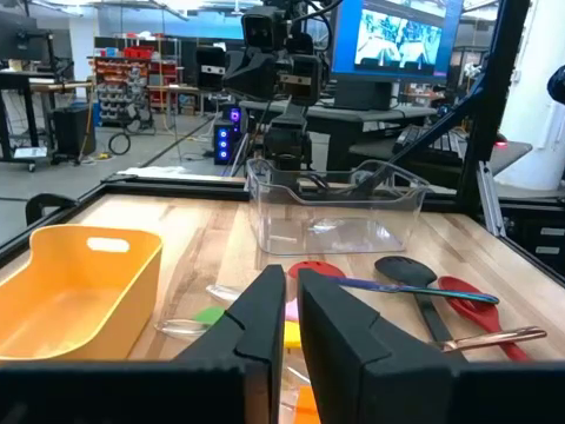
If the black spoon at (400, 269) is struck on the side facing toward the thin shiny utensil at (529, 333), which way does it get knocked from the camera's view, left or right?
left
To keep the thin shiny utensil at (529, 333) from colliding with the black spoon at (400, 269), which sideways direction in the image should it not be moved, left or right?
left
